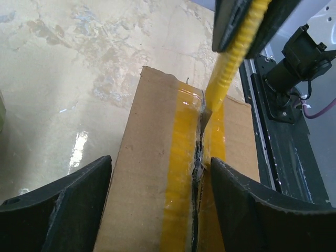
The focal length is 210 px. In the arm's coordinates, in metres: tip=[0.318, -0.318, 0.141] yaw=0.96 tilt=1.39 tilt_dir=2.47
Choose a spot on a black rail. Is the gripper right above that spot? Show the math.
Black rail: pixel (283, 147)
Going straight down, the gripper lands at: (160, 161)
Error right in the picture ≈ 0.296 m
Error up in the picture ≈ 0.118 m
Picture right, in the arm's axes = (cos(yaw), sin(yaw)) = (cos(0.96), sin(0.96)) = (0.574, 0.819)
Picture up, in the arm's axes = (-sin(yaw), cos(yaw)) = (-0.819, 0.574)
Move = error right × picture right + error up × picture up = 0.296 × (0.574, 0.819) + 0.118 × (-0.819, 0.574) = (0.073, 0.310) m
Target = tip + move = (0.318, -0.318) + (0.073, 0.310) = (0.391, -0.008) m
Distance to move = √(0.073² + 0.310²) = 0.318 m
Lined up (within 0.02 m)? 0.318 ≥ 0.02, so no
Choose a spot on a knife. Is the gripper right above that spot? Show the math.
Knife: pixel (226, 73)
Going straight down, the gripper lands at: (160, 161)
Error right in the picture ≈ 0.023 m
Error up in the picture ≈ 0.037 m
Picture right, in the arm's axes = (cos(yaw), sin(yaw)) = (cos(0.96), sin(0.96)) = (0.574, 0.819)
Picture up, in the arm's axes = (-sin(yaw), cos(yaw)) = (-0.819, 0.574)
Move = error right × picture right + error up × picture up = 0.023 × (0.574, 0.819) + 0.037 × (-0.819, 0.574) = (-0.017, 0.040) m
Target = tip + move = (0.318, -0.318) + (-0.017, 0.040) = (0.301, -0.278) m
Distance to move = √((-0.017)² + 0.040²) = 0.043 m
Lined up (within 0.02 m)? 0.043 ≥ 0.02, so no
